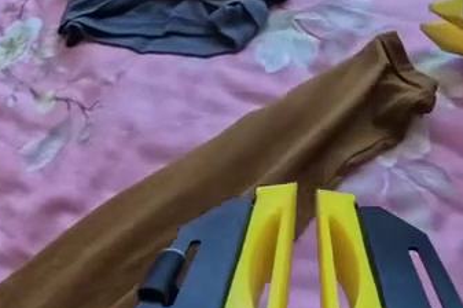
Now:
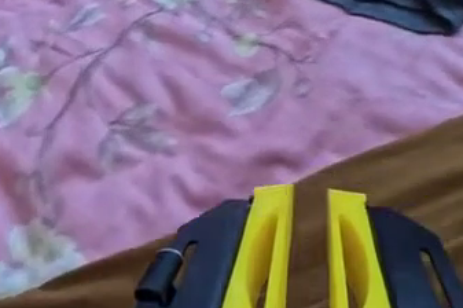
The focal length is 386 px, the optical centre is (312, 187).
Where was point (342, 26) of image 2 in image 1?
[130, 67]
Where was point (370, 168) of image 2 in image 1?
[142, 199]
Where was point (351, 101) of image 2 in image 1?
[126, 137]
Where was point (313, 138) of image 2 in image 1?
[91, 179]
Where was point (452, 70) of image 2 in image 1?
[232, 85]
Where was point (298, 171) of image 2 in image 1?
[78, 213]
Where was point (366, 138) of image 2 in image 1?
[141, 169]
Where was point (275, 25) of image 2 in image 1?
[72, 78]
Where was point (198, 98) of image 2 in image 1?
[1, 161]
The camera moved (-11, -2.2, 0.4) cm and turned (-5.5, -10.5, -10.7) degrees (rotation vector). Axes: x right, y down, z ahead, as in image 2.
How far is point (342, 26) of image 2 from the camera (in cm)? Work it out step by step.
Same point in image 1: (130, 67)
Lens distortion: too large to triangulate
Depth ≈ 33.4 cm
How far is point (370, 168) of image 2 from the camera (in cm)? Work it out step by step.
Same point in image 1: (142, 199)
Lens distortion: too large to triangulate
Depth ≈ 27.1 cm
